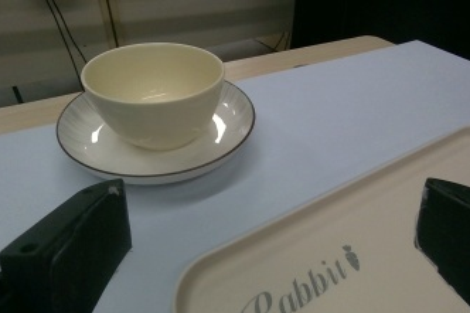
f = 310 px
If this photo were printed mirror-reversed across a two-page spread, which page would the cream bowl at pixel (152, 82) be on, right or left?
Right

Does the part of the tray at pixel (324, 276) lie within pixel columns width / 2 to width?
Yes

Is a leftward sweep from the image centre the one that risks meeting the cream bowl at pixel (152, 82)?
Yes

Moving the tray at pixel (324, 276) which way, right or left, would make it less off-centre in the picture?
Left

